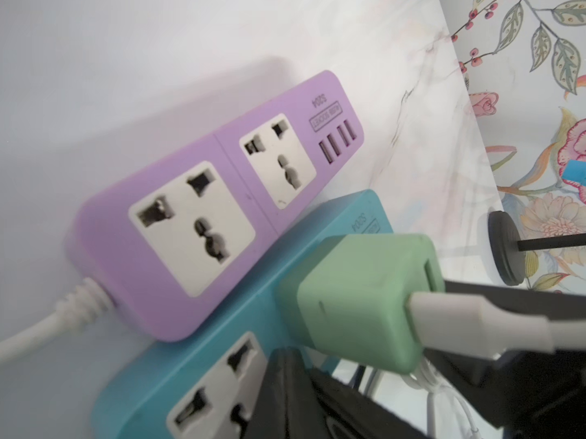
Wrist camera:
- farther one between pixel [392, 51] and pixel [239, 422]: Pixel [392, 51].
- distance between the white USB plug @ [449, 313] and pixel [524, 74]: 25.4 inches.
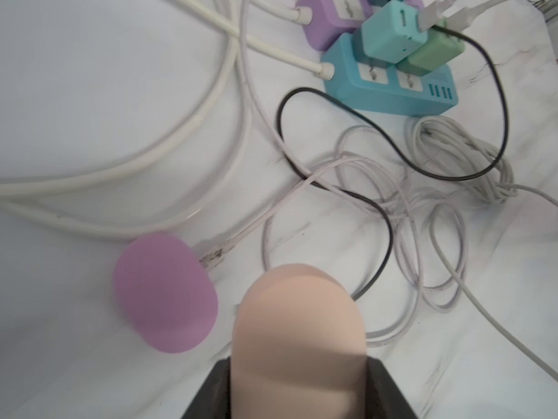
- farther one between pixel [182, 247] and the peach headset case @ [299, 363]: Pixel [182, 247].
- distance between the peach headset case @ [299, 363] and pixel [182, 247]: 4.1 inches.
